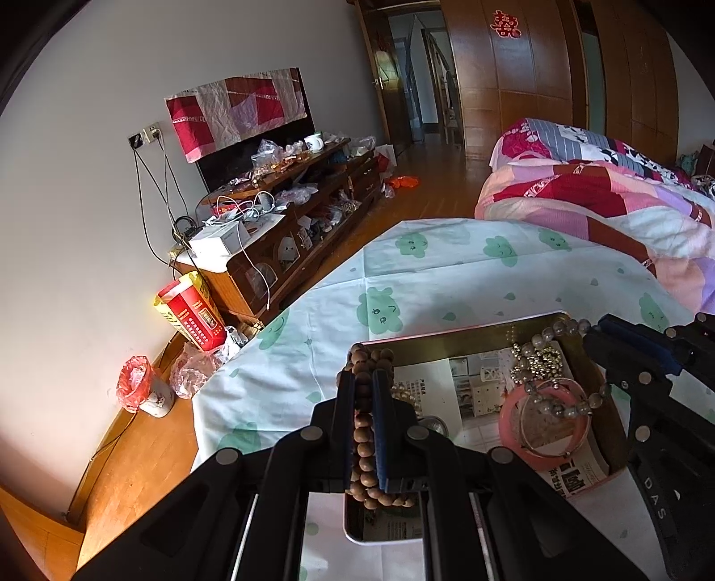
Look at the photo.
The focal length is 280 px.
Which is farther away in this picture, the spot at (x=426, y=157) or the red-and-yellow box at (x=192, y=313)?
the spot at (x=426, y=157)
Which is farther away in this picture, the bed sheet at (x=447, y=277) or the open metal tin at (x=452, y=335)?
the bed sheet
Which is farther away in this picture, the small bin at (x=143, y=391) or the spot at (x=256, y=322)?
the spot at (x=256, y=322)
Which is farther away in this picture, the spot at (x=405, y=471) or the spot at (x=558, y=178)?
the spot at (x=558, y=178)
Which is farther away in this picture, the spot at (x=580, y=275) or the spot at (x=382, y=130)?
the spot at (x=382, y=130)
